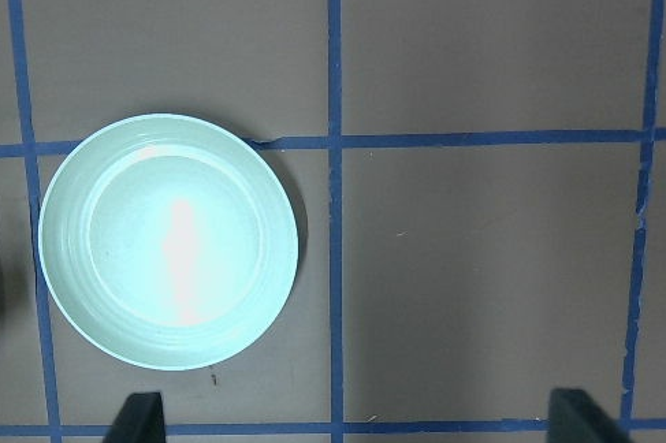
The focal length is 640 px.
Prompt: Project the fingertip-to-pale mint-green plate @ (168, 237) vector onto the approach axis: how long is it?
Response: Close to 13.5 inches.

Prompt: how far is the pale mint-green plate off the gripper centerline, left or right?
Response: I'd say 5.1 inches left.

